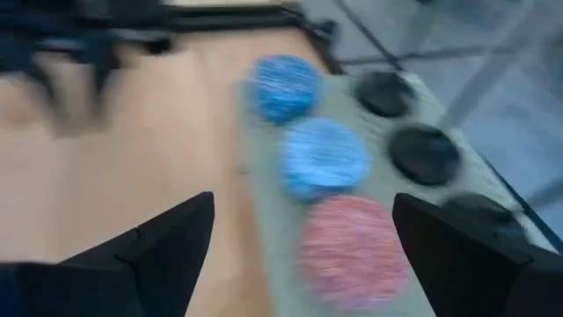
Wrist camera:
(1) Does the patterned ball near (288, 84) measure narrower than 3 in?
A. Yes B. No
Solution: A
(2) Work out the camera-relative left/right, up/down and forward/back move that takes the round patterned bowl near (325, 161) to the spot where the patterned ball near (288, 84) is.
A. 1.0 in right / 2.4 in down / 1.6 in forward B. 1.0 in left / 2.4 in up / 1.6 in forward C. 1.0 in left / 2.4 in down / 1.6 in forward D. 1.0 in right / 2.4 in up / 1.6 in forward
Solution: B
